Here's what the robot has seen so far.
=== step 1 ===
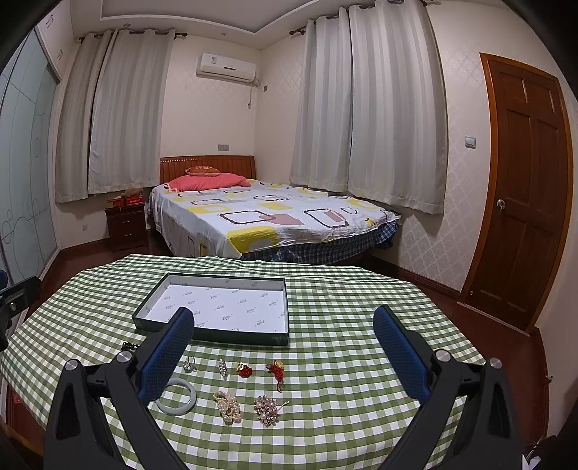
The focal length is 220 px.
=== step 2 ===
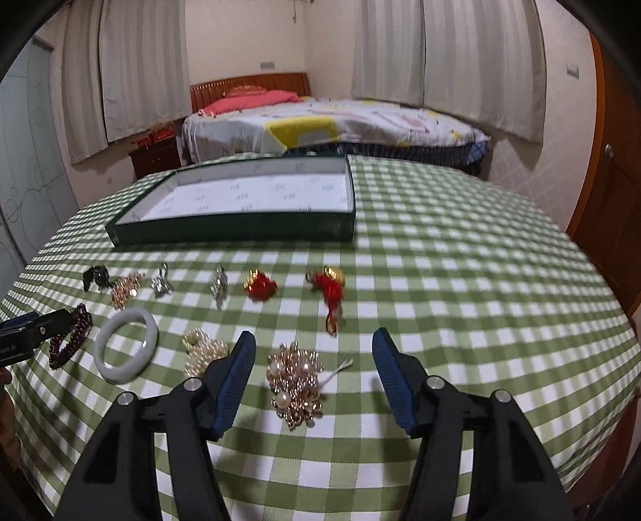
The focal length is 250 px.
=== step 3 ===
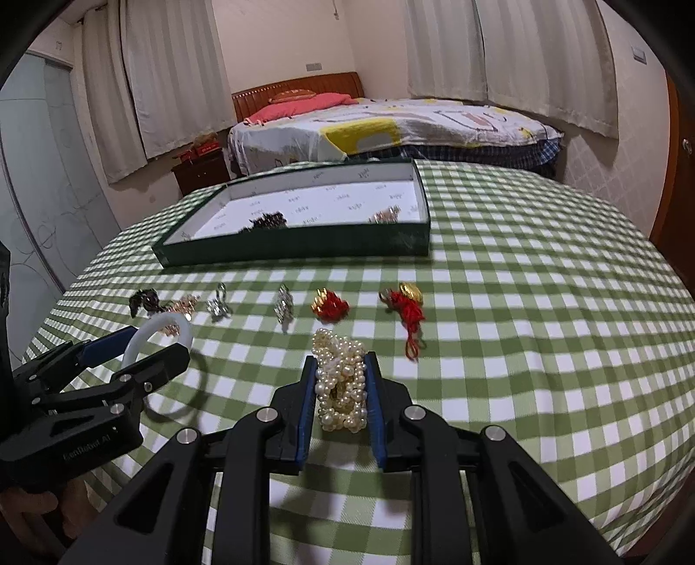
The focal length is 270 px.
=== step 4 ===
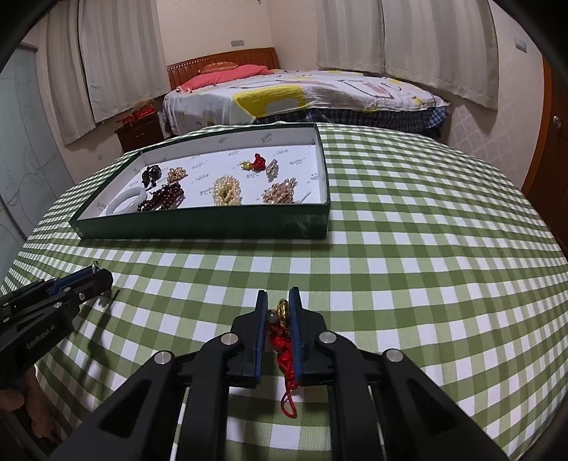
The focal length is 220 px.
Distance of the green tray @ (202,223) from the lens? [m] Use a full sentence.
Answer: The distance from the camera to the green tray @ (202,223) is 0.17 meters.
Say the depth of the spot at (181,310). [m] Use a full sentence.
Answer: The distance between the lens and the spot at (181,310) is 0.14 meters.
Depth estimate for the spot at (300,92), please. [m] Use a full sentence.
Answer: In this image, the depth of the spot at (300,92) is roughly 0.52 meters.
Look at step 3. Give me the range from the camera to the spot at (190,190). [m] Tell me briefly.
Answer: The scene depth at the spot at (190,190) is 1.87 meters.
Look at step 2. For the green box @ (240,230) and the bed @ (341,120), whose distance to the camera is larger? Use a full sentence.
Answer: For the green box @ (240,230) versus the bed @ (341,120), the deeper object is the bed.
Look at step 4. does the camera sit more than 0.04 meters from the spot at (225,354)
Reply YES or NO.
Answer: YES.
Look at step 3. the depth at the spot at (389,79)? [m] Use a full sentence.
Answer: Looking through the camera, the spot at (389,79) is about 1.86 meters away.
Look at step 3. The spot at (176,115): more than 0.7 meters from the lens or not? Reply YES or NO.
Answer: YES.
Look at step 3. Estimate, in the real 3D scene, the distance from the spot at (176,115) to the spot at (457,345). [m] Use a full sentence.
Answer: In the real scene, the spot at (176,115) and the spot at (457,345) are separated by 2.65 meters, point to point.
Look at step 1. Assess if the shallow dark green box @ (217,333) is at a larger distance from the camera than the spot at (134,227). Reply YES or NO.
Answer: NO.
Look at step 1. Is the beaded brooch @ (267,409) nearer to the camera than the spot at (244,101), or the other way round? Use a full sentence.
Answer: From the camera's viewpoint, the closer of the spot at (244,101) and the beaded brooch @ (267,409) is the beaded brooch @ (267,409).
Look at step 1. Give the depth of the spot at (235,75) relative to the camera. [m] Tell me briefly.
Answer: The spot at (235,75) is at a depth of 2.31 meters.
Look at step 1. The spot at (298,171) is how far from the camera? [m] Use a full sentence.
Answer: Looking through the camera, the spot at (298,171) is about 2.32 meters away.
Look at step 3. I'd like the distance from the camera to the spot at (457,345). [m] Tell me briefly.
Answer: The scene depth at the spot at (457,345) is 0.15 meters.
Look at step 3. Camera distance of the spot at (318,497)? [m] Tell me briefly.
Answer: The depth of the spot at (318,497) is 0.10 meters.
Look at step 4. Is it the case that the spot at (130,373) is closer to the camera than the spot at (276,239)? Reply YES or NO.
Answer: YES.
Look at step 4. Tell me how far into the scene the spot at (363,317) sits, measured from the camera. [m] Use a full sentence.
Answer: The image puts the spot at (363,317) at a depth of 0.12 meters.
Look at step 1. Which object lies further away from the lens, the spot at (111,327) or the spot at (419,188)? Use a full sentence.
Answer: Of the spot at (111,327) and the spot at (419,188), the more distant from the viewpoint is the spot at (419,188).
